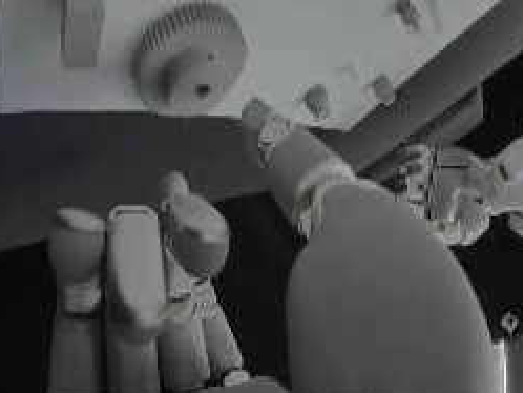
1. 4 cm: is the gear at (x=190, y=53) wider than that?
Yes
